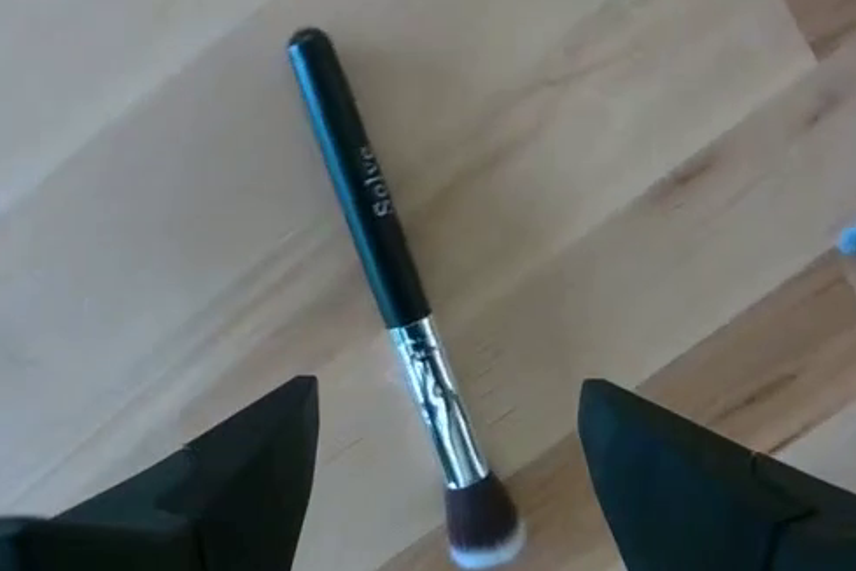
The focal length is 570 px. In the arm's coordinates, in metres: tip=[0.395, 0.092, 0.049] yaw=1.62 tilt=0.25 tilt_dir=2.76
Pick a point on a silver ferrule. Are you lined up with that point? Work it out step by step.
Silver ferrule: pixel (417, 342)
Going straight down, the gripper lands at: (435, 372)
Offset right in the image ≈ -0.005 m
Offset up in the image ≈ 0.008 m
Image right, in the arm's axes = (cos(yaw), sin(yaw)) = (cos(1.62), sin(1.62)) = (-0.049, 0.999)
Image up, in the arm's axes = (-sin(yaw), cos(yaw)) = (-0.999, -0.049)
Move = offset right · image right + offset up · image up = -0.005 · (-0.049, 0.999) + 0.008 · (-0.999, -0.049) = (-0.008, -0.005) m
New position = tip + move = (0.395, 0.092) + (-0.008, -0.005) = (0.387, 0.087) m
Distance to move = √((-0.008)² + (-0.005)²) = 0.009 m
Lined up (within 0.02 m)? 0.009 < 0.02, so yes
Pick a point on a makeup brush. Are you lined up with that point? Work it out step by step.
Makeup brush: pixel (484, 524)
Going straight down, the gripper lands at: (435, 372)
Offset right in the image ≈ 0.013 m
Offset up in the image ≈ -0.041 m
Image right, in the arm's axes = (cos(yaw), sin(yaw)) = (cos(1.62), sin(1.62)) = (-0.049, 0.999)
Image up, in the arm's axes = (-sin(yaw), cos(yaw)) = (-0.999, -0.049)
Move = offset right · image right + offset up · image up = 0.013 · (-0.049, 0.999) + (-0.041) · (-0.999, -0.049) = (0.040, 0.015) m
New position = tip + move = (0.395, 0.092) + (0.040, 0.015) = (0.435, 0.107) m
Distance to move = √(0.040² + 0.015²) = 0.043 m
Lined up (within 0.02 m)? 0.043 ≥ 0.02, so no
